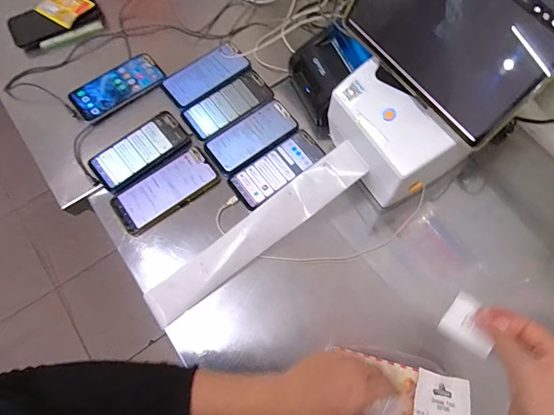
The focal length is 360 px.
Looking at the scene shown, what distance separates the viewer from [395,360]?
0.479 m

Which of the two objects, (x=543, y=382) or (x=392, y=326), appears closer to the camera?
(x=543, y=382)

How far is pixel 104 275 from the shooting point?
159.1cm

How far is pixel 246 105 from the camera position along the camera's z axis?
68.0 centimetres

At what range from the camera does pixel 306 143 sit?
645 millimetres

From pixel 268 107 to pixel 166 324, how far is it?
403 mm

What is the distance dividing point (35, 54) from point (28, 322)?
3.803ft

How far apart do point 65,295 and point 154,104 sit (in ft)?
3.863

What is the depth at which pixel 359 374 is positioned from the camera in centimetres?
36.8

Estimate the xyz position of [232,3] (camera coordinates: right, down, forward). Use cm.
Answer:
(-8.9, -41.9, 77.5)

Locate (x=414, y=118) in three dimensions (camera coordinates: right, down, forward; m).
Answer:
(0.183, -0.117, 0.468)

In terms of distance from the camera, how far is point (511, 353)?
319 mm

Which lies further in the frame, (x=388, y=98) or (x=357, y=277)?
(x=357, y=277)

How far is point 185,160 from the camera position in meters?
0.646

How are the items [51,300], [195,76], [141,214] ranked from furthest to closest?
1. [51,300]
2. [195,76]
3. [141,214]

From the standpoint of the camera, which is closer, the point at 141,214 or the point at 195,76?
the point at 141,214

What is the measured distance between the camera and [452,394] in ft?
1.452

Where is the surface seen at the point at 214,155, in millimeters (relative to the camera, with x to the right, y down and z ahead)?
(-106, -89, 648)

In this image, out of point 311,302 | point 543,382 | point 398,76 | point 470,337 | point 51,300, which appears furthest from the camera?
point 51,300

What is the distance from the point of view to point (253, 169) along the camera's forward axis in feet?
2.084

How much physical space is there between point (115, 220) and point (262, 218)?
0.800 feet

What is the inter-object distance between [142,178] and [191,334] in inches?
10.71

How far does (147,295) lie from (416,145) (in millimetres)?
453
